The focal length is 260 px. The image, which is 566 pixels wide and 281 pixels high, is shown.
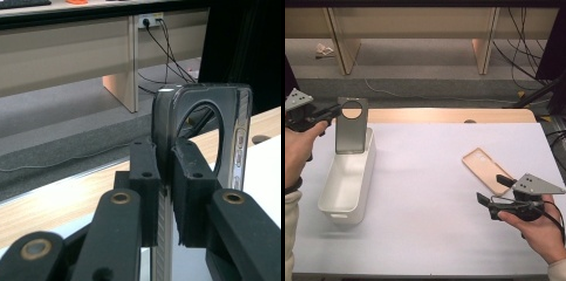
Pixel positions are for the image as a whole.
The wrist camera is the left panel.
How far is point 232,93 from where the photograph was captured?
0.11 m

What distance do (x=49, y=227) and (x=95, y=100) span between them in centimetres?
179.0

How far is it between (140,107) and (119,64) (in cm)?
41.5

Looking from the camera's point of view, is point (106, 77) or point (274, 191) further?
point (106, 77)

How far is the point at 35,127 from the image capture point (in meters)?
1.78

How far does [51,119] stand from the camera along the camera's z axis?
1853 millimetres

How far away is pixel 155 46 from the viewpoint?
1.67m

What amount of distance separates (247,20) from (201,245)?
147.3cm

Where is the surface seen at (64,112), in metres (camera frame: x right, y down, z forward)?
(-0.574, -0.209, 1.931)

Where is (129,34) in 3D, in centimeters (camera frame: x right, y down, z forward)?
(-6.8, -64.9, 155.2)

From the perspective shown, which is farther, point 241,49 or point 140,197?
point 241,49

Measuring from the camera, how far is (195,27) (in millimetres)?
1713

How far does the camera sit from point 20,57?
4.476ft

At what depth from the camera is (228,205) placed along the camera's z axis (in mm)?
68

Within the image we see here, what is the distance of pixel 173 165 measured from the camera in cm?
9.7

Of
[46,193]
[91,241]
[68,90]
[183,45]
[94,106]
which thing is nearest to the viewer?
[91,241]

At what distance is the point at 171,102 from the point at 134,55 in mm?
1628
